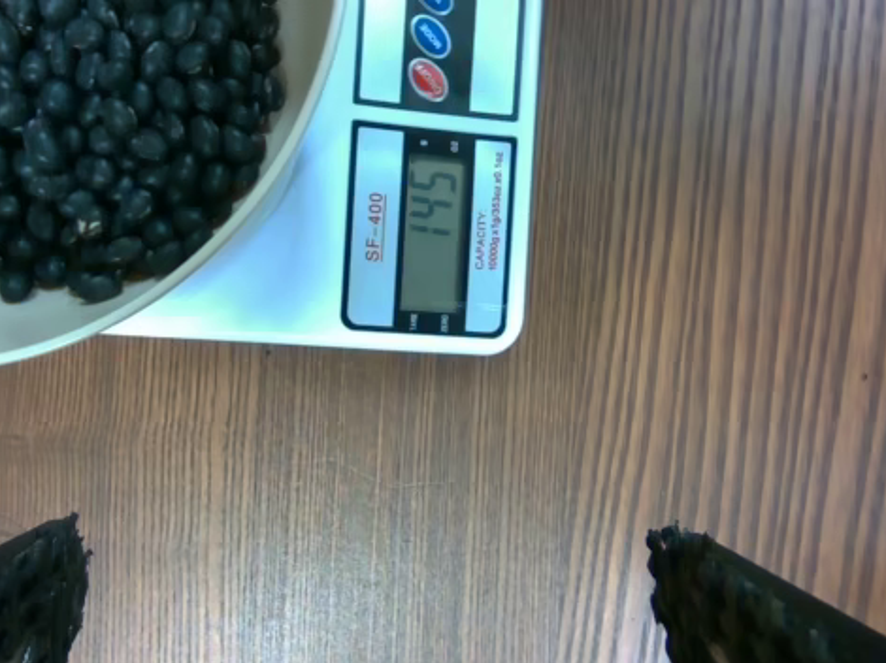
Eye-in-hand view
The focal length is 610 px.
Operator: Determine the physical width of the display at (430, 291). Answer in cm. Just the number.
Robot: 1.9
